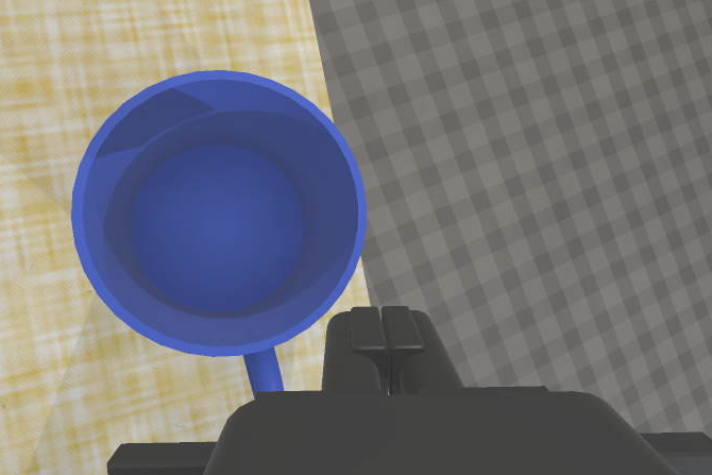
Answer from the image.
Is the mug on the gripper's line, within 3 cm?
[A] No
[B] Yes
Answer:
[A] No
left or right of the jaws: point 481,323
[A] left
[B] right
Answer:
[B] right
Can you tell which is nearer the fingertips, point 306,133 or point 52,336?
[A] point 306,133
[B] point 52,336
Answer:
[A] point 306,133
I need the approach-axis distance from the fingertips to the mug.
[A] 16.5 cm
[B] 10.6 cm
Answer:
[B] 10.6 cm
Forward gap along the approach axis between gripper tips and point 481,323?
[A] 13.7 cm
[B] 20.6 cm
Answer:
[A] 13.7 cm
